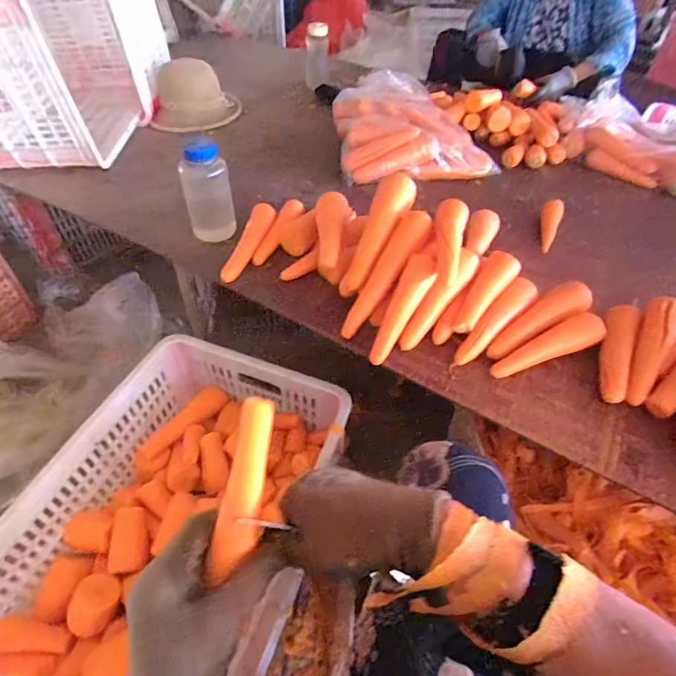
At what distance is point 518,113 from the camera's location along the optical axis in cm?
109.3

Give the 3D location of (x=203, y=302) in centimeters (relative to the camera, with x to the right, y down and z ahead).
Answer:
(-32.4, -8.5, 104.6)

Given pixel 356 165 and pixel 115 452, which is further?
pixel 356 165

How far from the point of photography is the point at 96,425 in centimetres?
65.5

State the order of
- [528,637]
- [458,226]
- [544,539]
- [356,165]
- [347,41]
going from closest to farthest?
1. [528,637]
2. [544,539]
3. [458,226]
4. [356,165]
5. [347,41]

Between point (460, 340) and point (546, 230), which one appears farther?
point (546, 230)

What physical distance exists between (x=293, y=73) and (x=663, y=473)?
1565mm

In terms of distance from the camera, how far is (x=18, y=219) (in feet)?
3.681

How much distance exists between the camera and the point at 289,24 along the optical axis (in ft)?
7.512

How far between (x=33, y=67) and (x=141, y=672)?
1021 mm

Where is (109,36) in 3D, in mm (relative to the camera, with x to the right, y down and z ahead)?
(-629, -829, 1192)

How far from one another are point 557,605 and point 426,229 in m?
0.532

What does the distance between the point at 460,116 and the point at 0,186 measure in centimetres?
114.7

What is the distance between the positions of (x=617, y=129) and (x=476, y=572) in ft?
4.319

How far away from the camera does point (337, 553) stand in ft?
0.936

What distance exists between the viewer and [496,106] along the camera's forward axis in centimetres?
110.3

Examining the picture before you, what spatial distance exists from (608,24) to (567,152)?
22.23 inches

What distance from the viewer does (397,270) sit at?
661 mm

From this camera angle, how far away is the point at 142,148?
98.9 centimetres

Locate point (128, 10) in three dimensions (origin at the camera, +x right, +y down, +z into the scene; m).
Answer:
(-0.506, -0.792, 1.048)

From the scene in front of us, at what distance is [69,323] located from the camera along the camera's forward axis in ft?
3.252

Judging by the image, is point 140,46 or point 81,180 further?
point 140,46

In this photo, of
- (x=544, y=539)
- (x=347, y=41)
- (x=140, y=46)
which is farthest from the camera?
(x=347, y=41)
